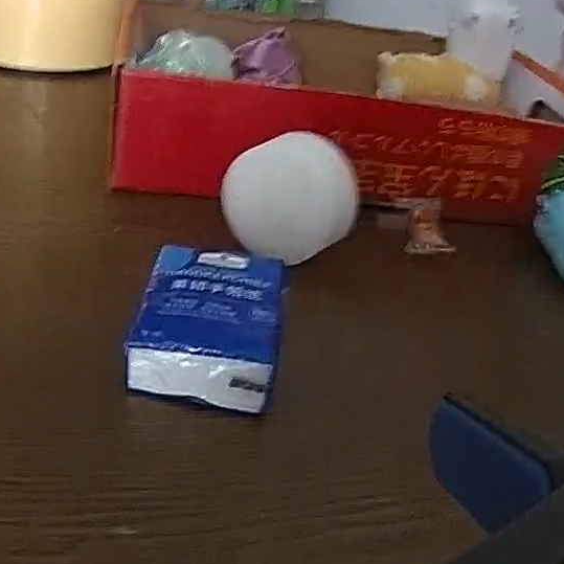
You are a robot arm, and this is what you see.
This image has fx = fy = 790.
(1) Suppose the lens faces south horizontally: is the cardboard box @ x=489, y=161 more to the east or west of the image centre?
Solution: west
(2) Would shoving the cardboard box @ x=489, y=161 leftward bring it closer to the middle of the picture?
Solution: yes
